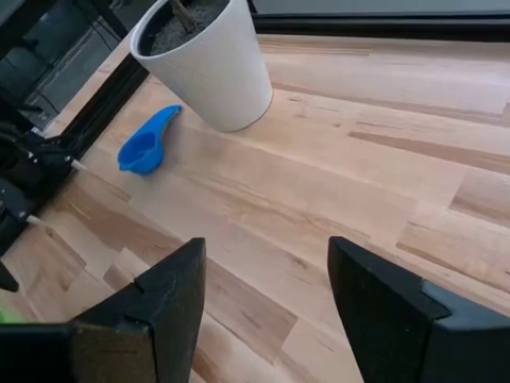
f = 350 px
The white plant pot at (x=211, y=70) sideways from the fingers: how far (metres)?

0.036 metres to the left

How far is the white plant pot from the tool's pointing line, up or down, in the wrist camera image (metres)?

0.049 metres up

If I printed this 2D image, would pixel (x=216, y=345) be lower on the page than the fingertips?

yes

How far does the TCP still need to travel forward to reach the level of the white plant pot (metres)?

0.269 metres

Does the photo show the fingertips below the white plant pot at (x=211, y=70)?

yes

